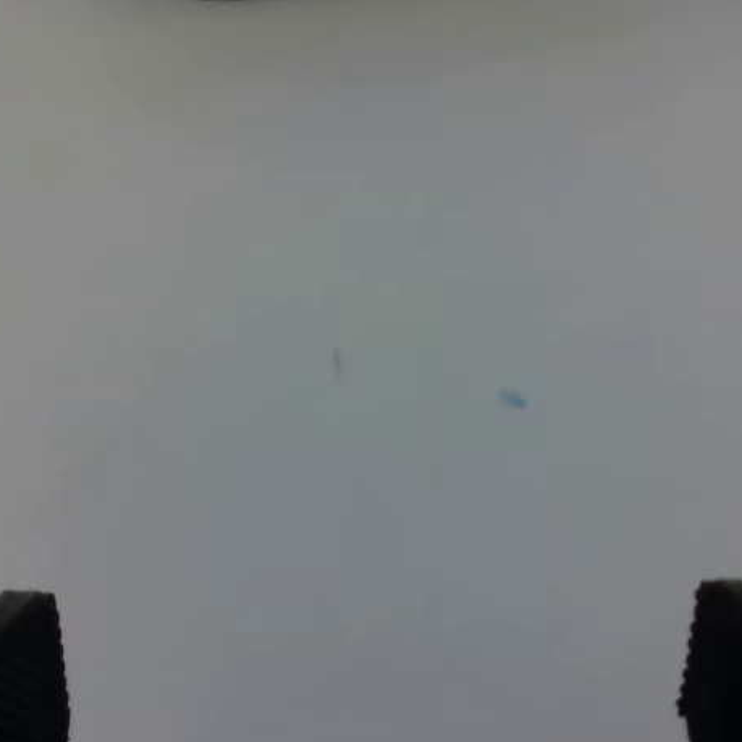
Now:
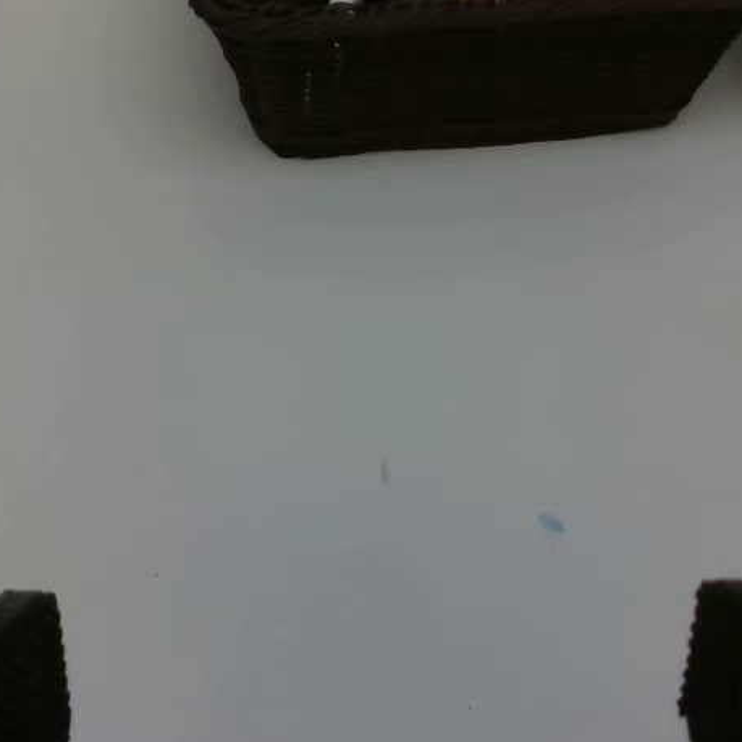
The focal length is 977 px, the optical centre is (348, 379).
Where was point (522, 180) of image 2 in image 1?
[465, 9]
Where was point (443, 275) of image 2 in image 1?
[382, 125]
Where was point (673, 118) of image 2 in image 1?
out of view
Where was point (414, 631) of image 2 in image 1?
[367, 517]
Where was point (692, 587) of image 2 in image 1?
[651, 452]
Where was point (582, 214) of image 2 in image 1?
[531, 46]
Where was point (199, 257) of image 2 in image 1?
[108, 116]
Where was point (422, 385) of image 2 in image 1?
[364, 252]
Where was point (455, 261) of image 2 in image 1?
[393, 107]
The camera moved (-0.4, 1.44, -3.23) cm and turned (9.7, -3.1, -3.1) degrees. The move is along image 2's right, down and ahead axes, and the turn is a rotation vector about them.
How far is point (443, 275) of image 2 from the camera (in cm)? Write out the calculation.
In image 1: (382, 125)
Lens distortion: small
Without the rotation = (382, 125) rotated by (-9.7, 3.1, 3.1) degrees = (442, 299)
Shift in y = 299 - 275 = 24 px
Pixels from centre = 299 - 379 = -80 px
Depth = (focal length * move down - pixels from centre * move ahead) / shift = (977 * 1.44 - (-80) * (-3.23)) / 24 = (1406.88 - 258.4) / 24 = 1148.48 / 24 = 47.9 cm
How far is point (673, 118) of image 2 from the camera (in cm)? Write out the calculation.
In image 1: out of view, so can't triangulate
Estimated depth: about 54.3 cm
